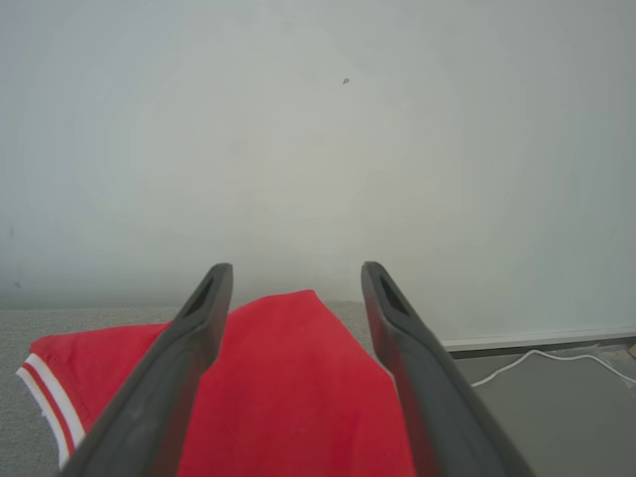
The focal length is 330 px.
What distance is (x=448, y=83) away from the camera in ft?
1.20

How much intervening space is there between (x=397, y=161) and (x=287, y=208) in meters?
0.15

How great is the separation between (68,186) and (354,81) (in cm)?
32.5

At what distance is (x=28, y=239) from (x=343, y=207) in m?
0.38

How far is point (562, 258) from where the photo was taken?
0.57 m

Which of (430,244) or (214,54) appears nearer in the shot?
(214,54)

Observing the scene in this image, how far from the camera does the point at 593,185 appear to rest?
1.658 ft

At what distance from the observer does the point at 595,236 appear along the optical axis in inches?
21.49

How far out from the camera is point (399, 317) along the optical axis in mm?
83

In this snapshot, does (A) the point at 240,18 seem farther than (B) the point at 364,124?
No

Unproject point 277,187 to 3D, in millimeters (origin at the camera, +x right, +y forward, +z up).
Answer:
(-51, 404, 64)

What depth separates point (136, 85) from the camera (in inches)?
11.45

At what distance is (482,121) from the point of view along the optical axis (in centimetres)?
39.4

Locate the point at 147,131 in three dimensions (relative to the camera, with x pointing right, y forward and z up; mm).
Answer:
(-173, 321, 108)

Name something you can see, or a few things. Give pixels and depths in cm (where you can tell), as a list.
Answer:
- white cable (558, 358)
- pale wall (309, 165): 39.5 cm
- garment (287, 384)

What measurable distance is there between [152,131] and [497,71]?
0.38 meters

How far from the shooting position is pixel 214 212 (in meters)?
0.41

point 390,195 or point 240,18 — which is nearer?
point 240,18
